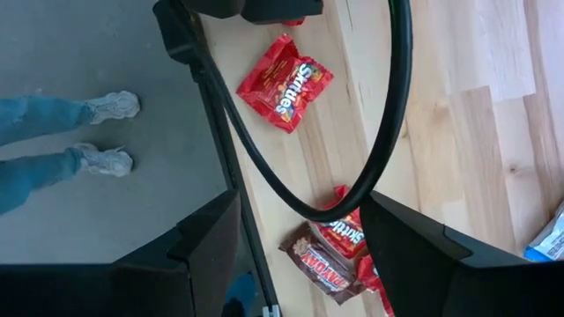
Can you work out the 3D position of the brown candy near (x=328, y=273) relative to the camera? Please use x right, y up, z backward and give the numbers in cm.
5.1, -12.5, -30.5
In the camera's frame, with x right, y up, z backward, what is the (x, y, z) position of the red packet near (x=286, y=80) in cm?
0.6, 7.6, -28.7
